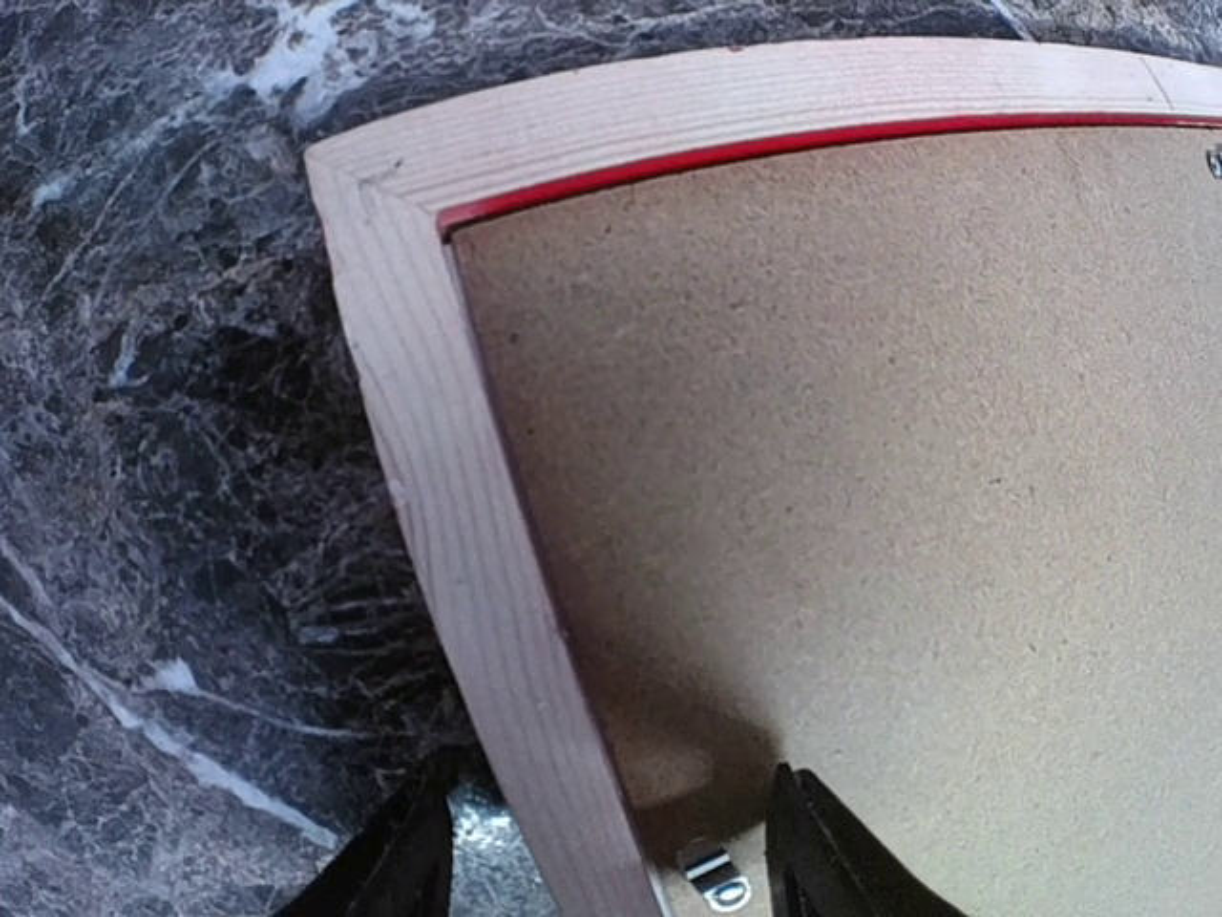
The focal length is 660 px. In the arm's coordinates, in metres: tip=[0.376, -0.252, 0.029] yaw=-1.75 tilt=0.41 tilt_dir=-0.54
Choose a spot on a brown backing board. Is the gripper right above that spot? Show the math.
Brown backing board: at (863, 415)
Going straight down, the gripper lands at: (610, 808)
Gap right in the image ≈ 0.044 m
Gap up in the image ≈ 0.060 m
Image right, in the arm's axes = (cos(yaw), sin(yaw)) = (cos(-1.75), sin(-1.75)) = (-0.178, -0.984)
Image up, in the arm's axes = (-sin(yaw), cos(yaw)) = (0.984, -0.178)
Move = gap right × image right + gap up × image up = 0.044 × (-0.178, -0.984) + 0.060 × (0.984, -0.178) = (0.051, -0.054) m
Goal = tip + move = (0.376, -0.252) + (0.051, -0.054) = (0.427, -0.306) m
Length of the move = √(0.051² + (-0.054)²) = 0.074 m
Lined up (within 0.02 m)? 0.074 ≥ 0.02, so no
